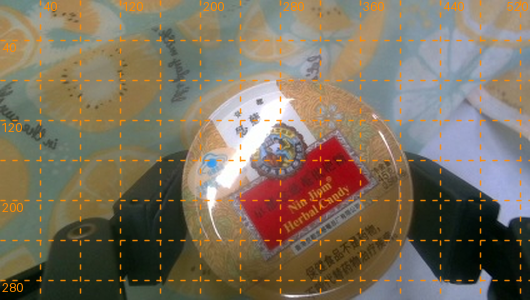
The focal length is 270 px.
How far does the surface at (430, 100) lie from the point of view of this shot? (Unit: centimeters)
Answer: 12.8 centimetres
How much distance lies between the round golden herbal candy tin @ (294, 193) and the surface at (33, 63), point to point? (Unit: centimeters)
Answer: 12.4 centimetres
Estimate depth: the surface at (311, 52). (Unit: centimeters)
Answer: 13.1 centimetres
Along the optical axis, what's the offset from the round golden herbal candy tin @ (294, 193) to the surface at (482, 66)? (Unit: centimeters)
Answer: 6.5 centimetres
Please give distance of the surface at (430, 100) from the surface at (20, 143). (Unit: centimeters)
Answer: 17.6 centimetres
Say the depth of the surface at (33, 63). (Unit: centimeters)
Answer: 11.4 centimetres
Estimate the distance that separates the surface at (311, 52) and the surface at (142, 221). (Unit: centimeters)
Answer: 10.7 centimetres
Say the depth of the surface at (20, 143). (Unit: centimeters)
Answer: 10.4 centimetres
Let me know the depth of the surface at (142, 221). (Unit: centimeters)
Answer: 6.2 centimetres
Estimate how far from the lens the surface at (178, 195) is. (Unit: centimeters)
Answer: 7.8 centimetres
